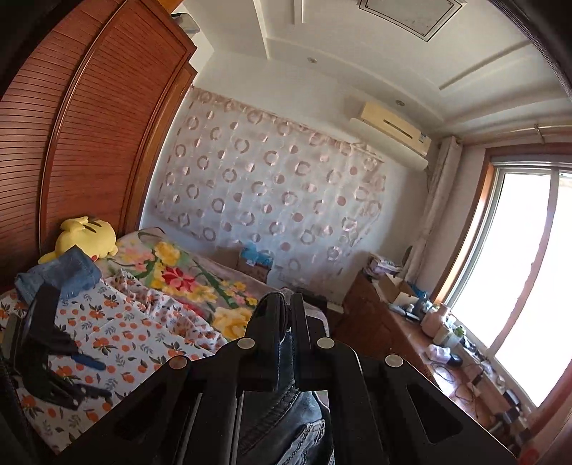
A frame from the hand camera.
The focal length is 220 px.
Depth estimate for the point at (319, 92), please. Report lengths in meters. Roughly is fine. Its depth is about 1.90 m.
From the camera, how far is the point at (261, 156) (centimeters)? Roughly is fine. I'd say 209 cm.
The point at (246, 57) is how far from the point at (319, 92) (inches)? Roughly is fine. It's about 37 in.
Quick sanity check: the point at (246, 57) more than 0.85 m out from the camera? yes
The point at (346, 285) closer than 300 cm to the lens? yes
